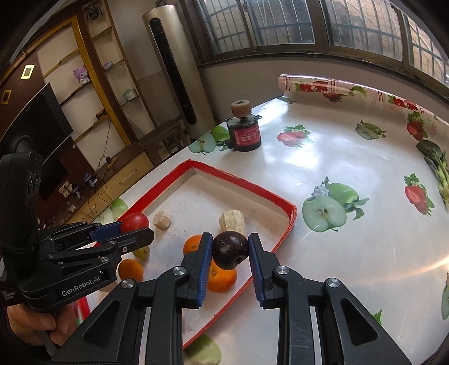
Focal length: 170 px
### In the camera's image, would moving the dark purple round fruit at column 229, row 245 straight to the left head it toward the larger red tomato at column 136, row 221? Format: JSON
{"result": "yes"}

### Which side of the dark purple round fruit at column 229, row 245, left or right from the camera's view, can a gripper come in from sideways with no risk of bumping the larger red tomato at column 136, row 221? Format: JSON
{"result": "right"}

